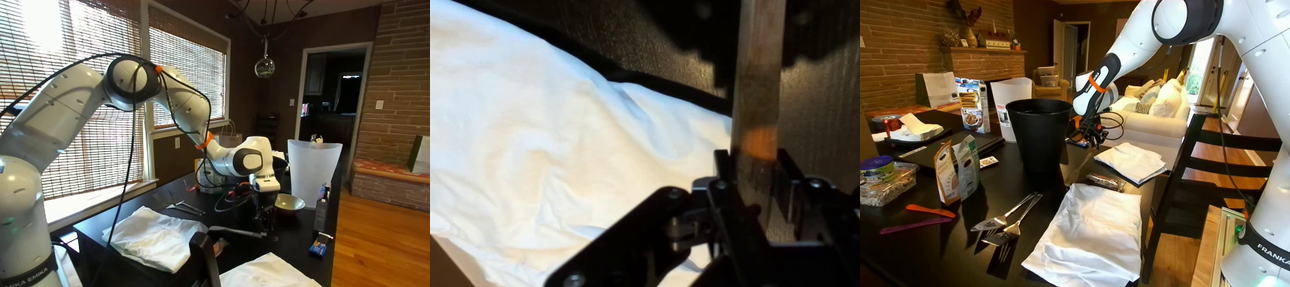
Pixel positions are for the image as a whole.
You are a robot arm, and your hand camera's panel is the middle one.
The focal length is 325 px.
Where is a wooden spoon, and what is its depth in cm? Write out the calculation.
Location: (760, 48)
Opposite edges: (733, 97), (779, 100)
Size in the image = sqrt((779 - 733)**2 + (100 - 97)**2) = 46 px
Physical size ~ 2.1 cm
Depth = focal length * physical size / size in the image = 325 * 2.1 / 46 = 14.8 cm
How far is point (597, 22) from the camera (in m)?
0.203
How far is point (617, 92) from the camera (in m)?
0.208
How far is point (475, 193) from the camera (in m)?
0.252
